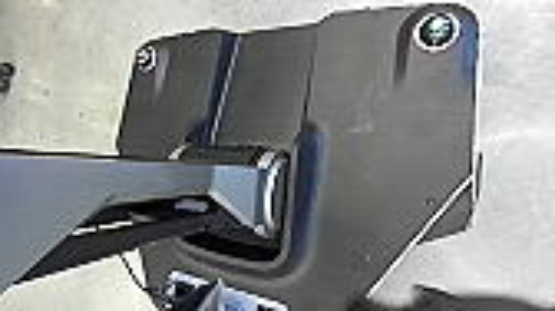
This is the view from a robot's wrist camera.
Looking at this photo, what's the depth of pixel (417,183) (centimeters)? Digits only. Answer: 39
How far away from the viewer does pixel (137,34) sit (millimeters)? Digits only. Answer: 1001
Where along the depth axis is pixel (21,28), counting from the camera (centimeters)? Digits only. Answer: 127
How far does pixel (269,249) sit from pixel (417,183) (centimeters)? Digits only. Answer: 23
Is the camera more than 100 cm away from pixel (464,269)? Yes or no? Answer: no
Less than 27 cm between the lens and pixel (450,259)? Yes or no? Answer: no
